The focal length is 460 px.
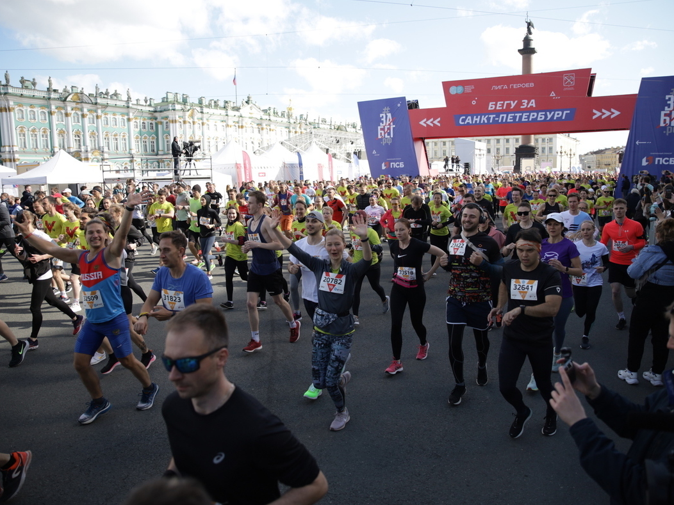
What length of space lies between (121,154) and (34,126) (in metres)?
12.8

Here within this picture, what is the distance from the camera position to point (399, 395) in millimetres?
4669

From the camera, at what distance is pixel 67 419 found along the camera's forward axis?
4.41m

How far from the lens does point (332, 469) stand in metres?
3.50

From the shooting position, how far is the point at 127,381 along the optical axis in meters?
5.19

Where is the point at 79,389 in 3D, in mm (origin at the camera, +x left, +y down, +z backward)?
(2802, 1494, -5056)

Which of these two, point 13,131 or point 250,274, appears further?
point 13,131

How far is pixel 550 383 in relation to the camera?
3.76 metres

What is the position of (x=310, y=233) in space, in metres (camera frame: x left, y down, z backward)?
(0.31, -0.22, -5.41)

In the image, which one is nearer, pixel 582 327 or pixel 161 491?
pixel 161 491

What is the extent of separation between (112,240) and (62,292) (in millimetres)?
4935

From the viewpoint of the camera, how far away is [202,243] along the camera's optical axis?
10.2 meters

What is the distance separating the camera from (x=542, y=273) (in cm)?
362

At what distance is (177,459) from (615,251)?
20.7ft

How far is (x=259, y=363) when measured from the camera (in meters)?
5.62

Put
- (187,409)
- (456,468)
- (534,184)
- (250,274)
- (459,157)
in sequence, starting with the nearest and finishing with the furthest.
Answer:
(187,409) < (456,468) < (250,274) < (534,184) < (459,157)

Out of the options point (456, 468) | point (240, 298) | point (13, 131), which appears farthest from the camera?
point (13, 131)

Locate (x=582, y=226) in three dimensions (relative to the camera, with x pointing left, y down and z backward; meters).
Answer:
(-3.07, -0.32, -5.69)

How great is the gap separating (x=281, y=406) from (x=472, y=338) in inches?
119

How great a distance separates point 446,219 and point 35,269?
23.1 feet

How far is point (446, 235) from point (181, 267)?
21.2 feet

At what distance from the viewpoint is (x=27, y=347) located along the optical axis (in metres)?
5.97

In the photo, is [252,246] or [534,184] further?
[534,184]
